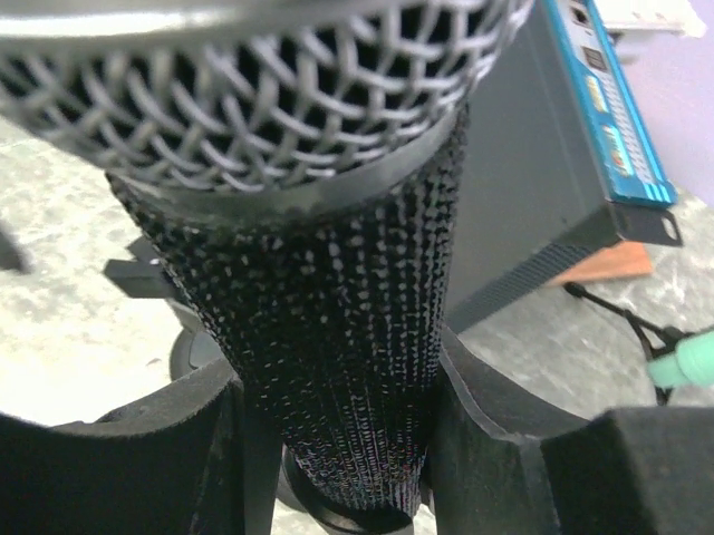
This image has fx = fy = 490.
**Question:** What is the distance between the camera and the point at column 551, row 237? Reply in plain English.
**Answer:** The camera is 25.8 centimetres from the point at column 551, row 237.

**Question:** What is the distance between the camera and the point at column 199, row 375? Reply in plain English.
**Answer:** The camera is 9.8 centimetres from the point at column 199, row 375.

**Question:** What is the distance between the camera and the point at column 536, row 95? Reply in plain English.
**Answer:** The camera is 27.9 centimetres from the point at column 536, row 95.

